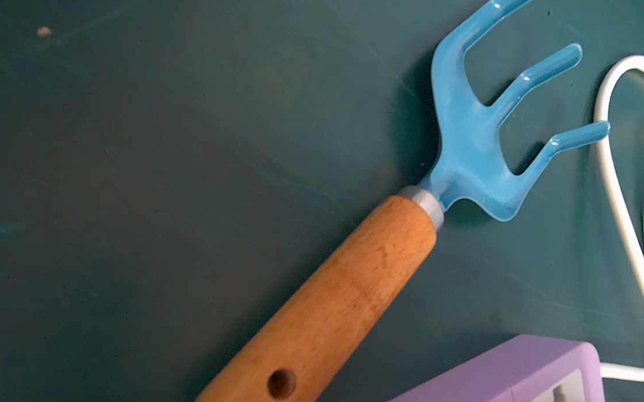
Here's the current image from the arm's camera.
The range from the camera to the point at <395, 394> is 12.3 cm.
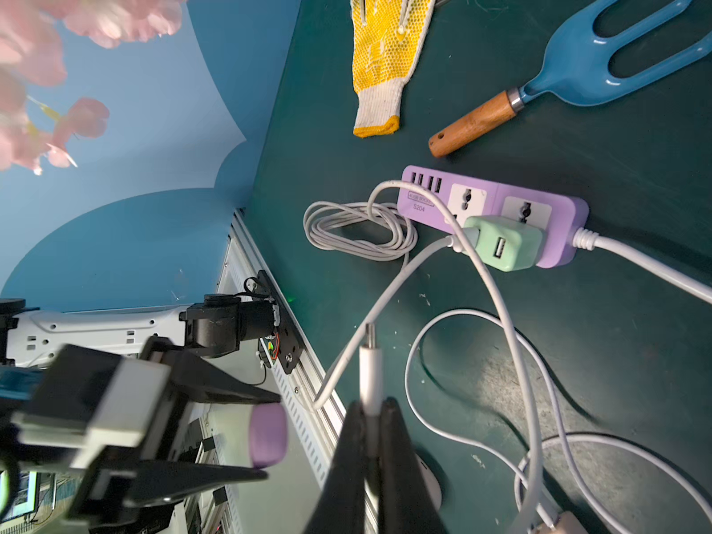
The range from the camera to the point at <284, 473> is 54.4 cm.
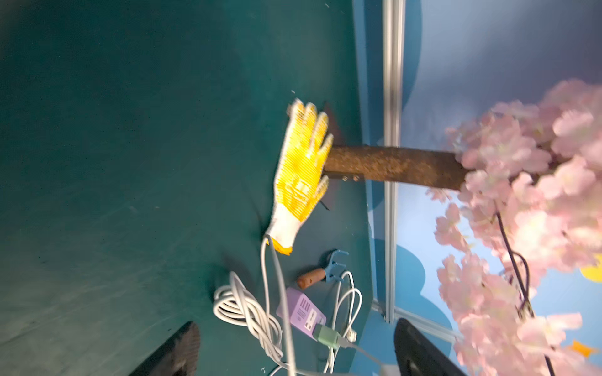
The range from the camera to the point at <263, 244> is 29.0 cm.
